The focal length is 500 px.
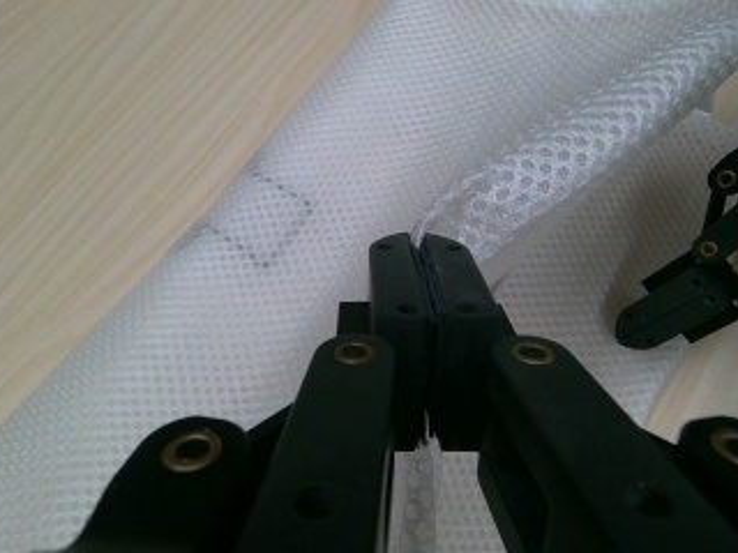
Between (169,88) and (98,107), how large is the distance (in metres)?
0.036

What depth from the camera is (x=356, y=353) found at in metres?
0.076

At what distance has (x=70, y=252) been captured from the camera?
0.736ft

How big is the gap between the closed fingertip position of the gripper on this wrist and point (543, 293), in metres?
0.106

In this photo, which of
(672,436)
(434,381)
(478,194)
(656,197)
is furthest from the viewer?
(656,197)

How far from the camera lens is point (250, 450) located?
2.48 inches

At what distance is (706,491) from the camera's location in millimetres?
55

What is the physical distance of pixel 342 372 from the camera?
70mm

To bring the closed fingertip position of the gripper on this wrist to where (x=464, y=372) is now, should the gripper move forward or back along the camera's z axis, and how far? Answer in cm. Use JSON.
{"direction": "back", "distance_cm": 3.1}

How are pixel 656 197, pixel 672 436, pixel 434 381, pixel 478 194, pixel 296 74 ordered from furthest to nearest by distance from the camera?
pixel 296 74
pixel 656 197
pixel 672 436
pixel 478 194
pixel 434 381

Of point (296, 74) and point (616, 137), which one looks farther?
point (296, 74)

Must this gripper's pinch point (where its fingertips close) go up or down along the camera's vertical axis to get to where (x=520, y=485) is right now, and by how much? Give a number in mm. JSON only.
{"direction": "down", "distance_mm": 27}

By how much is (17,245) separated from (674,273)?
0.269 meters

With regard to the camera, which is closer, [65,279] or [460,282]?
[460,282]

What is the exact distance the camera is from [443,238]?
10.8 cm

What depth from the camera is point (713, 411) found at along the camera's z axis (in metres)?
0.186

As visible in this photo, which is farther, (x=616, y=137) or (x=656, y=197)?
(x=656, y=197)

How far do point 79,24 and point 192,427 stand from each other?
29.2 cm

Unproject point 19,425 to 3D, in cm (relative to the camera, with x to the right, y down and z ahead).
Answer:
(-12.7, 5.4, 18.3)

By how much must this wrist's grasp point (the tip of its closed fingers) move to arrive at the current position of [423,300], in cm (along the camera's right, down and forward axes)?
(-0.3, 0.2, -2.5)

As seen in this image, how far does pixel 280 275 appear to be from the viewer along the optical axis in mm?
194

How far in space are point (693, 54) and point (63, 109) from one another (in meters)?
0.271

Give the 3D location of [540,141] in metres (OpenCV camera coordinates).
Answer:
(0.041, -0.032, 0.118)

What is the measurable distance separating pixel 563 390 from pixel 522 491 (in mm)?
16

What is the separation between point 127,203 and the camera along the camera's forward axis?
0.231 metres

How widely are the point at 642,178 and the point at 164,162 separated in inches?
8.54

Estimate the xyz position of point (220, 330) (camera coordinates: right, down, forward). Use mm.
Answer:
(-56, 20, 190)
